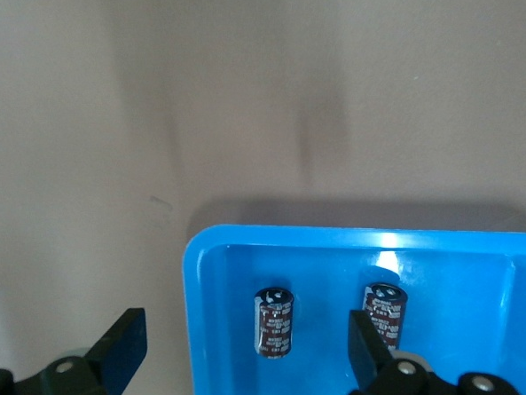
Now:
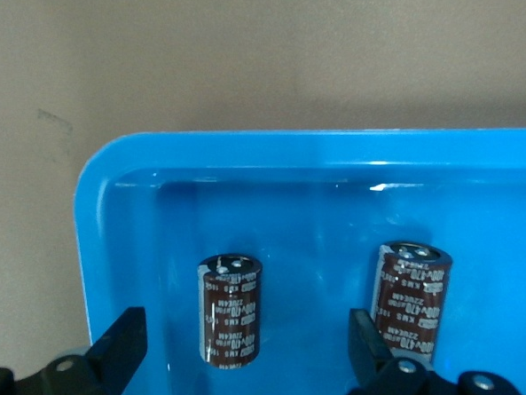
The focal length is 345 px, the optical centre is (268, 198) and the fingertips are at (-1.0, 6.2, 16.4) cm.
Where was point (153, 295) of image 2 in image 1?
[224, 313]
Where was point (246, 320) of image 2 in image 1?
[284, 330]
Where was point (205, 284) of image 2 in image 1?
[260, 309]
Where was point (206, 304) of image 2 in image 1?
[260, 321]
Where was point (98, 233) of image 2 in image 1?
[197, 281]
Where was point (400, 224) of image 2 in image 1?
[379, 272]
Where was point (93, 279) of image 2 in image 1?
[193, 308]
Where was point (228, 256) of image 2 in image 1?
[271, 289]
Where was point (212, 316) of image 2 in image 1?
[264, 328]
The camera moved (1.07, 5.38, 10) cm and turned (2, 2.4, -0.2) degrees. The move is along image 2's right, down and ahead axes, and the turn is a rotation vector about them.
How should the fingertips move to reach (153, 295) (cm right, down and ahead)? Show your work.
Match in image 1: (224, 313)
Lens distortion: small
With the camera's turn undone = (224, 313) rotated by (-2, -2.4, 0.2) degrees = (208, 327)
Disparity in x = 208 - 153 = 55 px
Pixels from centre = 208 - 268 = -60 px
Depth = (focal length * move right - pixels from centre * move ahead) / disparity = (345 * 1.07 - (-60) * 10) / 55 = (369.15 - (-600)) / 55 = 969.15 / 55 = 17.6 cm
Right of the camera = (x - centre x) * depth / focal length = (153 - 268) * 17.6 / 345 = -5.9 cm
Down from the camera = (y - centre y) * depth / focal length = (295 - 198) * 17.6 / 345 = 4.9 cm
From the fingertips = (right, down, depth) - fingertips = (-5.9, 4.9, 17.6) - (-1.0, 6.2, 16.4) = (-4.9, -1.3, 1.2) cm
Between the fingers? maybe
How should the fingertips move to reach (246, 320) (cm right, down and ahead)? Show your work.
Match in image 1: (284, 330)
Lens distortion: small, but the parallax is too slight for a reliable depth
Depth by eye ~ 15.3 cm
Right of the camera = (x - centre x) * depth / focal length = (246 - 268) * 15.3 / 345 = -1.0 cm
Down from the camera = (y - centre y) * depth / focal length = (320 - 198) * 15.3 / 345 = 5.4 cm
From the fingertips = (right, down, depth) - fingertips = (-1.0, 5.4, 15.3) - (-1.0, 6.2, 16.4) = (0.0, -0.8, -1.1) cm
Between the fingers? yes
